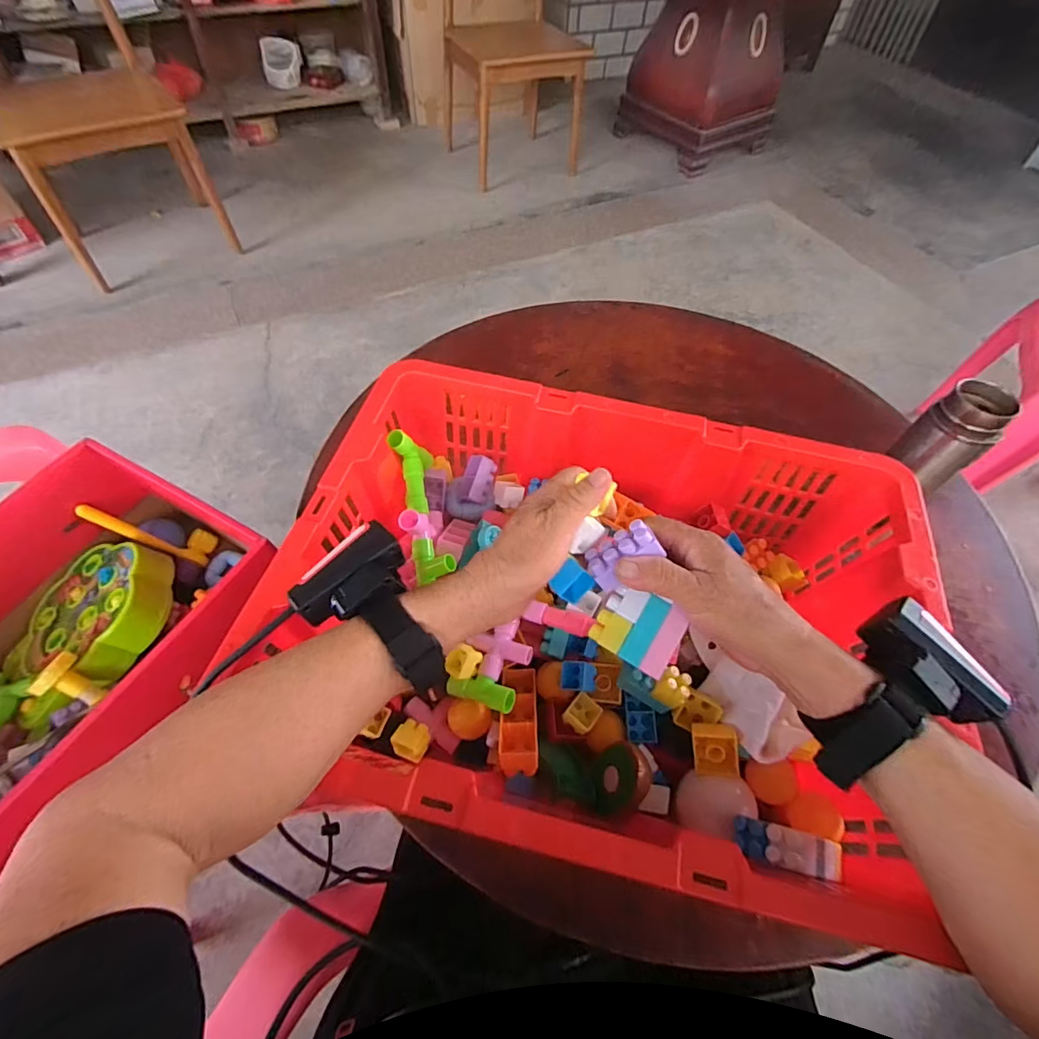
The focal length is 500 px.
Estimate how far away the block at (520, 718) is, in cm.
41.5
